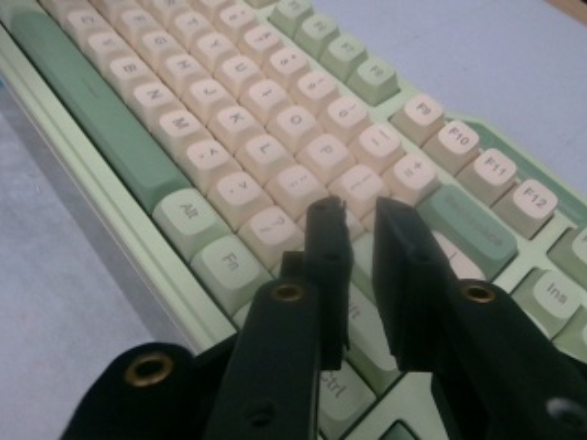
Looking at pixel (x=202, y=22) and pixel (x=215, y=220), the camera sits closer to pixel (x=215, y=220).
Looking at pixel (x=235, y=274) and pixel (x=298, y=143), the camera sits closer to pixel (x=235, y=274).
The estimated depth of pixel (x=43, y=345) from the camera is 5.3 in.
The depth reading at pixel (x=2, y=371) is 5.1 in.
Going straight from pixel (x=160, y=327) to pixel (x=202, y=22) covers 5.4 in.
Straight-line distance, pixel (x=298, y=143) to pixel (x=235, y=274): 2.4 in.
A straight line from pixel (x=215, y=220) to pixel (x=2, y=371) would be 3.1 in long.
